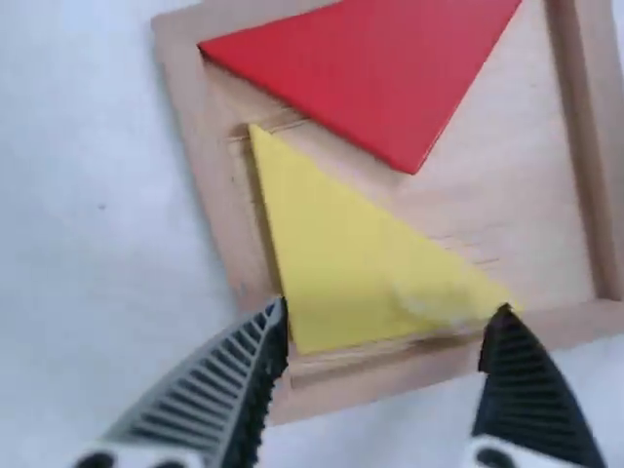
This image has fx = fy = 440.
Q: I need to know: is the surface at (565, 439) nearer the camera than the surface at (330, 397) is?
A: yes
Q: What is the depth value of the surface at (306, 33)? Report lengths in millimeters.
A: 116 mm
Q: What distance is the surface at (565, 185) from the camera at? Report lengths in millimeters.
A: 129 mm
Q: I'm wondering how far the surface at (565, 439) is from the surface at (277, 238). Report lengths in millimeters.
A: 82 mm
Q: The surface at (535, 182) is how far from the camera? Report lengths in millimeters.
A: 129 mm
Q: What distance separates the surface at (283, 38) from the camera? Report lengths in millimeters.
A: 116 mm
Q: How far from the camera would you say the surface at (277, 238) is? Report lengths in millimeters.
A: 128 mm
